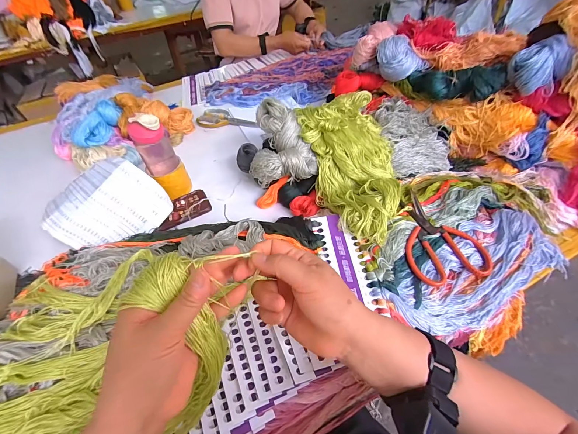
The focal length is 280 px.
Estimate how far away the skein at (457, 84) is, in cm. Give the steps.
Endpoints: (411, 88), (507, 81)
Physical size ≈ 22.3 cm
Apparent size = √((507 - 411)² + (88 - 81)²) = 96 px
Depth = focal length × physical size / apparent size = 280 × 22.3 / 96 = 65.0 cm
